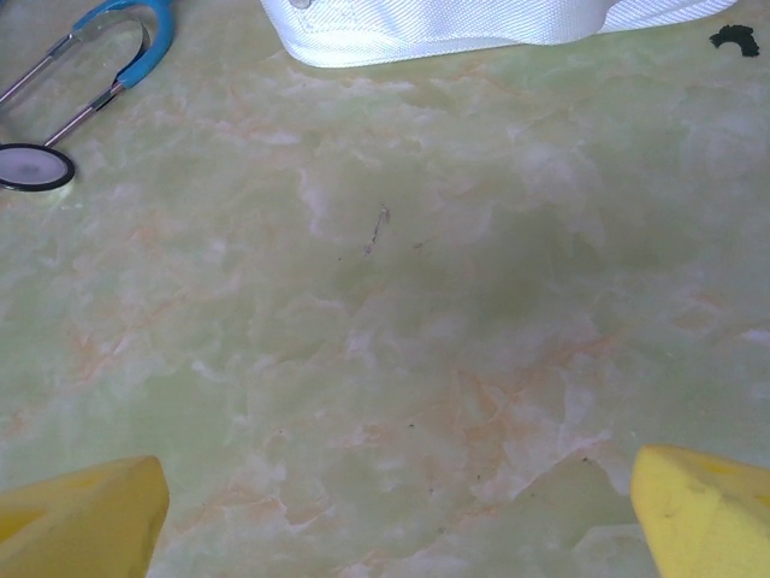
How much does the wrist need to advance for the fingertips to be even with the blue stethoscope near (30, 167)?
8.3 in.
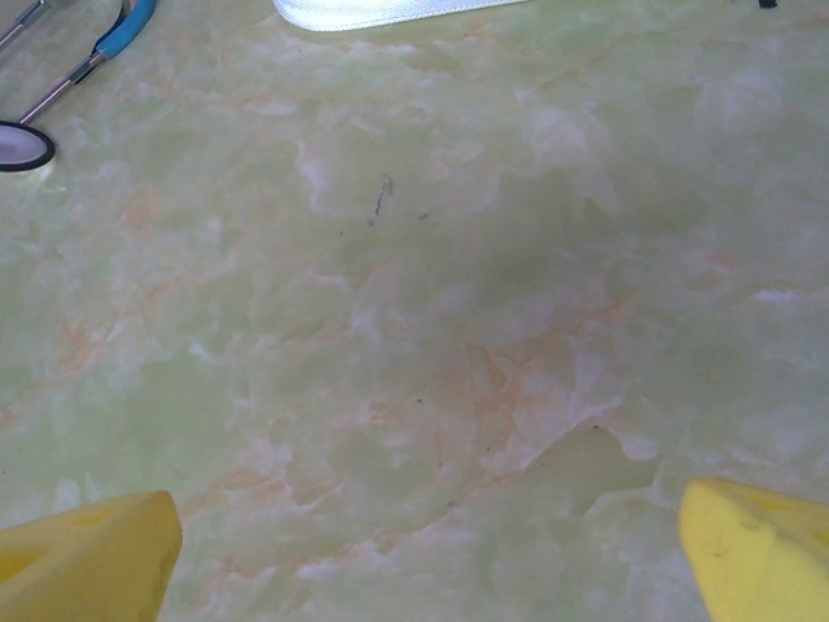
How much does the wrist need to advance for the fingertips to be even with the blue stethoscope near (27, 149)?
8.7 in.
